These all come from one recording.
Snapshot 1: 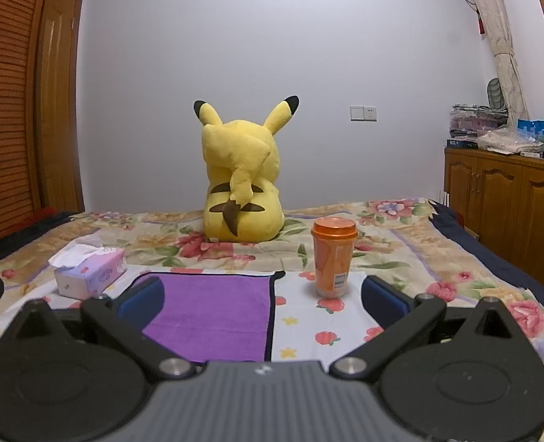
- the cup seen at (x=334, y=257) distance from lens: 0.51m
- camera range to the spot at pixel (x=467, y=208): 1.57m
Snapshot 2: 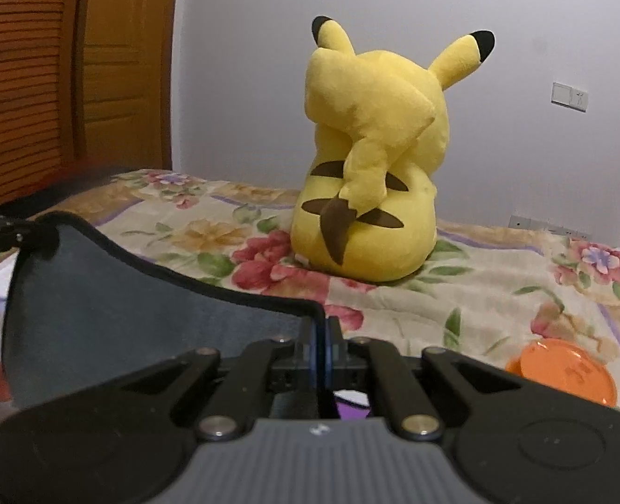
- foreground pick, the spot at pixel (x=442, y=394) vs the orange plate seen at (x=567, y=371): the spot at pixel (x=442, y=394)
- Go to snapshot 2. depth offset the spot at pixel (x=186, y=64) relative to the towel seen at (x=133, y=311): 1.47m
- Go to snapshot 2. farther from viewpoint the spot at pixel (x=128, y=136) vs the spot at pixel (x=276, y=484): the spot at pixel (x=128, y=136)
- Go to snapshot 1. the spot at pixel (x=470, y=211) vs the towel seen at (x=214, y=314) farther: the spot at pixel (x=470, y=211)
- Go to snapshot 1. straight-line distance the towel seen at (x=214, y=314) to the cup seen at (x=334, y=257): 0.23m
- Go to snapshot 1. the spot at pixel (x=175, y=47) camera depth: 1.67m
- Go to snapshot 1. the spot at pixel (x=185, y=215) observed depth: 1.16m
